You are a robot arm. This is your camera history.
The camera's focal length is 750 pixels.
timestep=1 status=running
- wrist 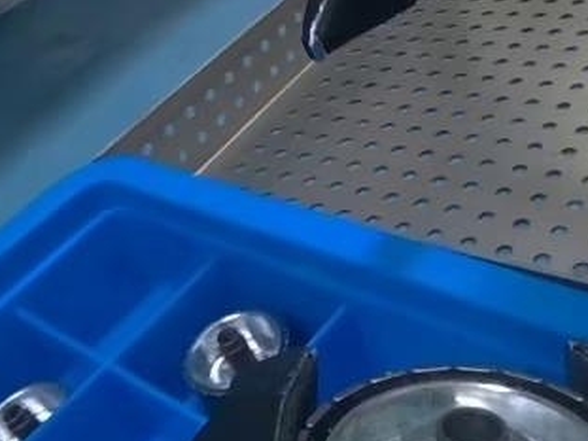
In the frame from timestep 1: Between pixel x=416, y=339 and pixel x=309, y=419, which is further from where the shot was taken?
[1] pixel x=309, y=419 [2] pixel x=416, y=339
[2] pixel x=416, y=339
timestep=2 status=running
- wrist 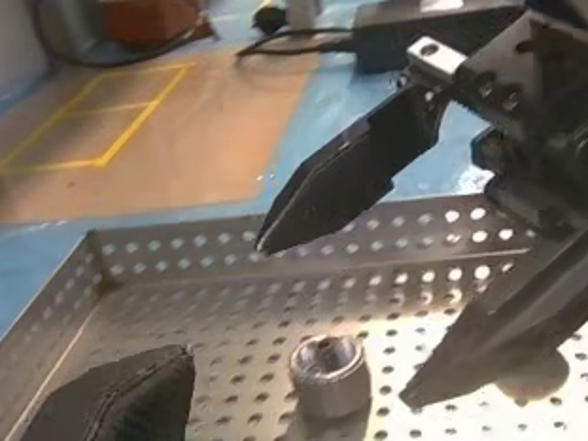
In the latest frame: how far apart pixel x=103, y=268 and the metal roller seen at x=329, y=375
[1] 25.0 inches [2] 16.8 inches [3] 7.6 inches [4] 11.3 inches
[3] 7.6 inches
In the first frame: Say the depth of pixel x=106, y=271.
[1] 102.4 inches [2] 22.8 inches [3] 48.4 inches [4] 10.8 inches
[4] 10.8 inches
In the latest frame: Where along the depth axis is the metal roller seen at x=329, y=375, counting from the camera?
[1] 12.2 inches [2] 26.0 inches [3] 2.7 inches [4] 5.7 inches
[1] 12.2 inches
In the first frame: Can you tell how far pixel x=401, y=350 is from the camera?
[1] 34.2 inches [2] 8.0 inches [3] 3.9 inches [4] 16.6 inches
[2] 8.0 inches
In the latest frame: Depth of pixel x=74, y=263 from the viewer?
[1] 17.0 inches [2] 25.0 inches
[1] 17.0 inches
